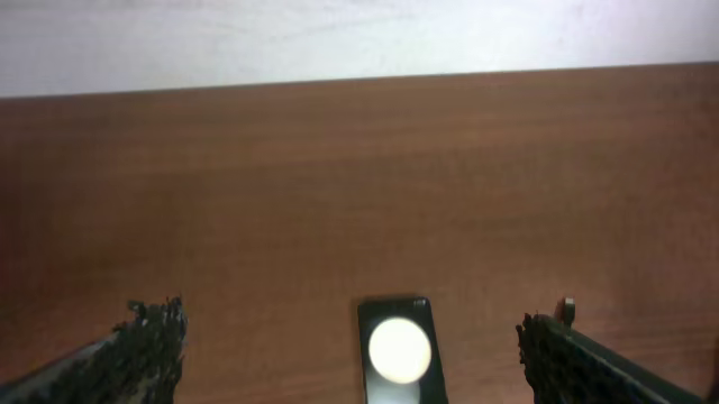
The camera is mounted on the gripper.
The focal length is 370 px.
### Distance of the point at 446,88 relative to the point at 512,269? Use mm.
About 287 millimetres apart.

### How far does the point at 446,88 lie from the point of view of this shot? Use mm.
537 millimetres or so.

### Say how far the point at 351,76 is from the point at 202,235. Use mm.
Around 303 millimetres, point to point.

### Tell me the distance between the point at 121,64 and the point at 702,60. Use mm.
I get 889 millimetres.

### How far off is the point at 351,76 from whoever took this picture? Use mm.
532 millimetres.

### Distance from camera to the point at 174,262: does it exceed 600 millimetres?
no

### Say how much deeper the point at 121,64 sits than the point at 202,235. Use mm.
The gap is 75 millimetres.

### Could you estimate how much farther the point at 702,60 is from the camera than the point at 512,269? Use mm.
It's 217 millimetres deeper.

